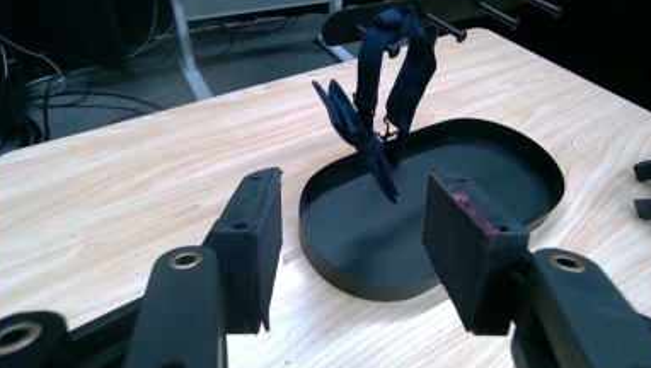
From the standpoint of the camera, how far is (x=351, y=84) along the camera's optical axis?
0.55 m

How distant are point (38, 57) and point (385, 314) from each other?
6.292ft

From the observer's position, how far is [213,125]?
463 millimetres

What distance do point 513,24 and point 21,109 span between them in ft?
5.59

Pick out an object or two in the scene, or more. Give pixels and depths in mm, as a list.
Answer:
- dark fabric strap (389, 101): 282 mm

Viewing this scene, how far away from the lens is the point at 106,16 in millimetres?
1317

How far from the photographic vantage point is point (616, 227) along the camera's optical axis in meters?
0.39

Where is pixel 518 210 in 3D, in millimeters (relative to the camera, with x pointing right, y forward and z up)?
(204, 393, -28)

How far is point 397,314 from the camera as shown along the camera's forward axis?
0.31 meters

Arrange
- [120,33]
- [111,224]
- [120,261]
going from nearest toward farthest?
[120,261]
[111,224]
[120,33]

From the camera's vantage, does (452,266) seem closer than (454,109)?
Yes

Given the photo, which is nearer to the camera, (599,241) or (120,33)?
(599,241)

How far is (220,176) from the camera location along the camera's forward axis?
0.40 m

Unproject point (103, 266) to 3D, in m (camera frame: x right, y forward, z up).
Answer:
(-0.195, 0.320, -0.073)

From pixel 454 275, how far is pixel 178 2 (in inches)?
66.59

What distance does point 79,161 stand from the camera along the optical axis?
1.331ft

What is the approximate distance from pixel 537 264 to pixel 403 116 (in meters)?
0.23

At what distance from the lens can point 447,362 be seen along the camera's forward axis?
28.6 cm
